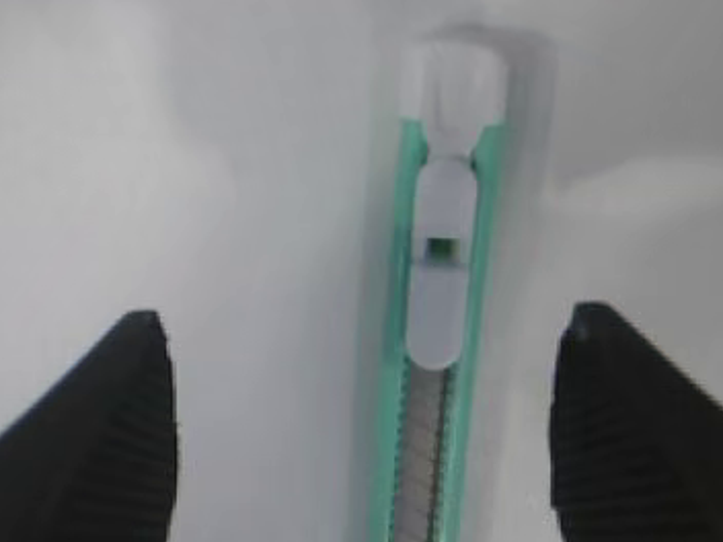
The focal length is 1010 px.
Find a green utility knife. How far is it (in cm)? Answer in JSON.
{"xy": [454, 87], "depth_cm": 14.6}
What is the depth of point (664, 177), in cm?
16.0
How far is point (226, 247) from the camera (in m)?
0.165
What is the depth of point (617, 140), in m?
0.160
